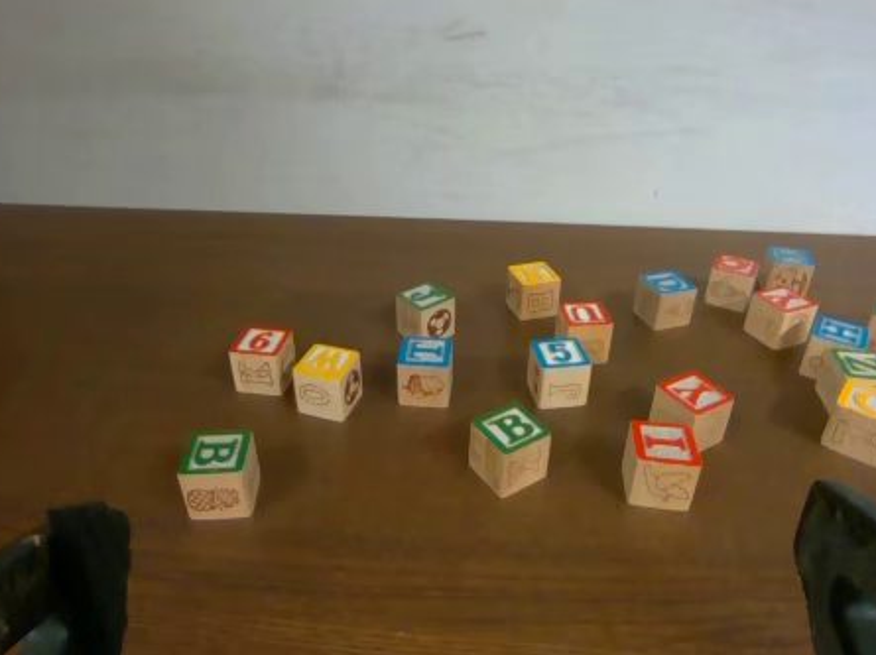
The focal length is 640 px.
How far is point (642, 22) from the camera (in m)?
0.52
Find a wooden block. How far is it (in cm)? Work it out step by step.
Pixel: (660, 455)
Edge pixels: (657, 506), (667, 424)
Size in pixels = √((667 − 657)² + (506 − 424)²) = 83 px
Physical size ≈ 4.0 cm
Depth = focal length × physical size / size in pixels = 640 × 4.0 / 83 = 30.8 cm
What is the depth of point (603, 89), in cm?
55.3
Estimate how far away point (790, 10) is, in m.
0.51
